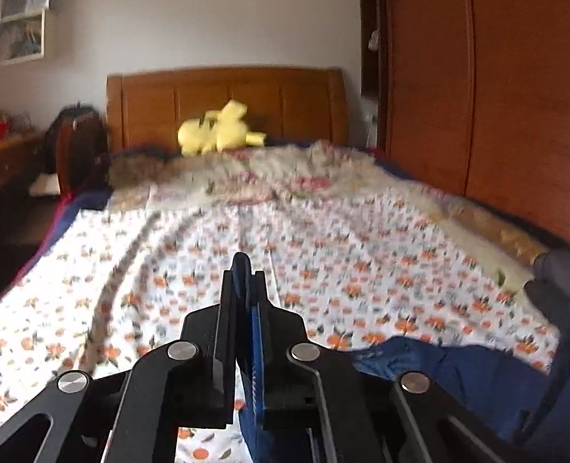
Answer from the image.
**Question:** Seen from the camera, which is farther off, point <487, 418> or point <177, 164>?
[A] point <487, 418>
[B] point <177, 164>
**Answer:** B

**Question:** So how far away from us is point <45, 242> in this picture?
[A] 100 cm
[B] 54 cm
[C] 29 cm
**Answer:** A

**Question:** depth from camera for point <477, 121>
[A] 324 cm
[B] 71 cm
[C] 195 cm
[D] 117 cm
**Answer:** D

**Question:** Of the two, point <123, 325> and point <540, 125>, which is closest to the camera?
[A] point <540, 125>
[B] point <123, 325>
**Answer:** B

**Question:** How far away does point <425, 53> sit from the point where this was shot?
[A] 141 cm
[B] 298 cm
**Answer:** A

